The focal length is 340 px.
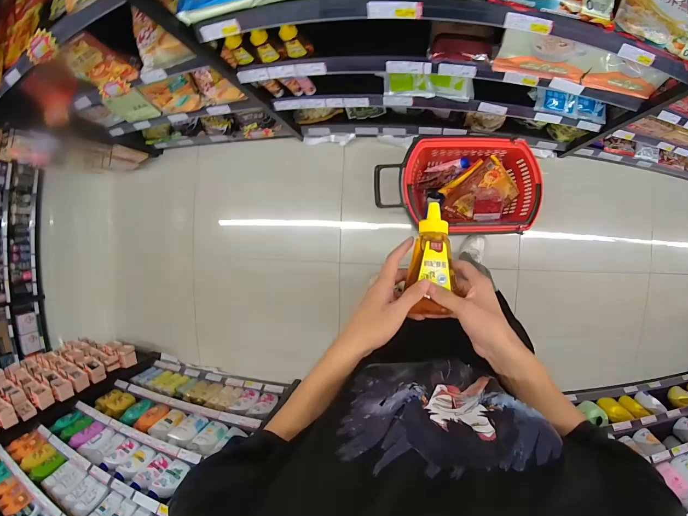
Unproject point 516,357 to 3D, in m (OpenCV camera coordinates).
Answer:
(0.203, 0.122, 0.354)

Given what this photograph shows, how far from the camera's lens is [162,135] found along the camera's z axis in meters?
1.36

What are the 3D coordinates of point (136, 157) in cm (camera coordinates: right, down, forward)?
(-106.5, -48.7, 140.8)

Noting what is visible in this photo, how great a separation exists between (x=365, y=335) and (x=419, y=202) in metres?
1.00

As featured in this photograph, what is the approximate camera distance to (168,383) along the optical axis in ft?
4.52

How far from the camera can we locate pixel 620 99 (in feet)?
2.01

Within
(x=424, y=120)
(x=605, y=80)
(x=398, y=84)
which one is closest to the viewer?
(x=605, y=80)

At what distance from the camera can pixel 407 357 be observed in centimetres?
95.4

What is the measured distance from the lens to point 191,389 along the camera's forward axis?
4.505 ft

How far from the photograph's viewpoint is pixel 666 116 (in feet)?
1.90

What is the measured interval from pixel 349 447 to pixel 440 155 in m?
1.05

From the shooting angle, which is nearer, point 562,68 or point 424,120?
point 562,68

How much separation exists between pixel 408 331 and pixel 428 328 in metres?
0.06

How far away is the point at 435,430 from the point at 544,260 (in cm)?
125.3

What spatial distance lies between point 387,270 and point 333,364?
0.14m

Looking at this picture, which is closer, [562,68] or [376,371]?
[376,371]

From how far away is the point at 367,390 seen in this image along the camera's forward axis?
0.35m

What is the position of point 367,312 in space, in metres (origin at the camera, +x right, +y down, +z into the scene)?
(0.028, 0.065, 0.399)

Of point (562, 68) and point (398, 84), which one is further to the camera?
point (398, 84)

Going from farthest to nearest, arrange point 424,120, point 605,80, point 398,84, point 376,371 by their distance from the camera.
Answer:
point 424,120 → point 398,84 → point 605,80 → point 376,371

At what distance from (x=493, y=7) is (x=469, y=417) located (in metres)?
0.79

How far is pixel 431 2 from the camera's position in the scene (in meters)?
0.55

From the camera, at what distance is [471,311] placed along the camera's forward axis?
378 millimetres
